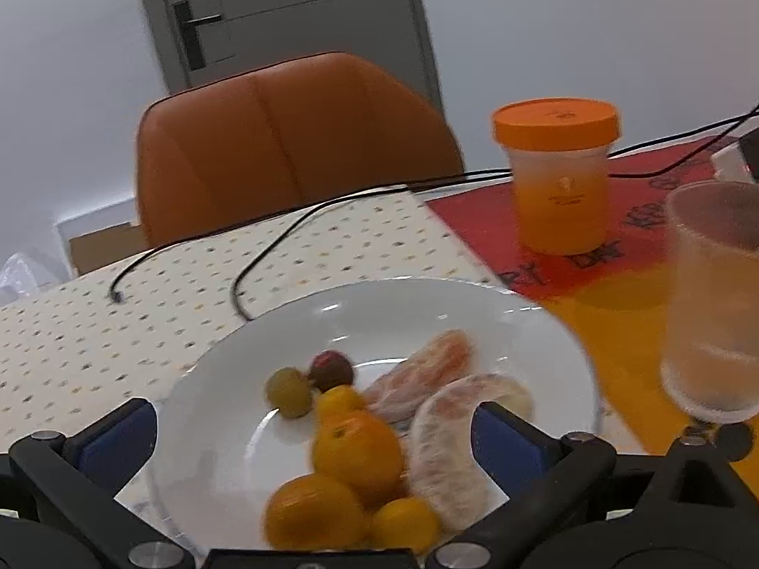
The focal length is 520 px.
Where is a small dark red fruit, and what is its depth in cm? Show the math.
Pixel: (332, 369)
Opposite edges: (308, 376), (351, 364)
Size in the image = √((351 − 308)² + (376 − 364)²) = 45 px
Real size ≈ 2.4 cm
Depth = focal length × real size ÷ size in the image = 520 × 2.4 ÷ 45 = 27.7 cm
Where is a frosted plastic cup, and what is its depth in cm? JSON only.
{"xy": [741, 296], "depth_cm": 15.8}
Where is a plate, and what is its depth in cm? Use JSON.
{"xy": [227, 451], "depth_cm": 25.1}
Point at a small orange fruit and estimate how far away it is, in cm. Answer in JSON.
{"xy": [314, 511], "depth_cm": 17.4}
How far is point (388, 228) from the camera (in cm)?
48.0
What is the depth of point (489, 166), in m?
1.499
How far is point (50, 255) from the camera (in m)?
1.721
